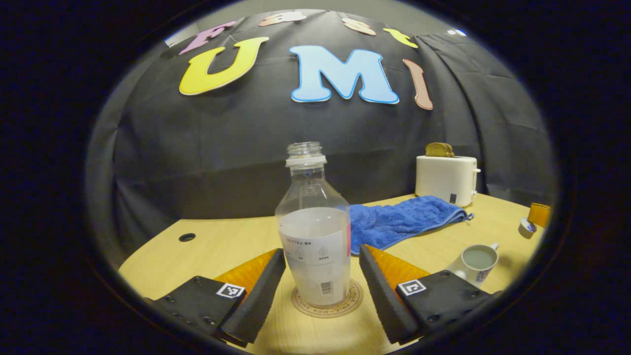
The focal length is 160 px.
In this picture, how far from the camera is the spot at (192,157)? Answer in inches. About 15.7 in.
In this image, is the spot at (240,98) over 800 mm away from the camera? No.
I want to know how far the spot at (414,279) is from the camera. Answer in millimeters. About 67 mm.
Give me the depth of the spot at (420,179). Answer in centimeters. About 51.5 cm.
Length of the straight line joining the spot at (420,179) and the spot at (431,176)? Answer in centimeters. About 5.7 cm.
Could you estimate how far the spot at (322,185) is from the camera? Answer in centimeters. About 12.2 cm.
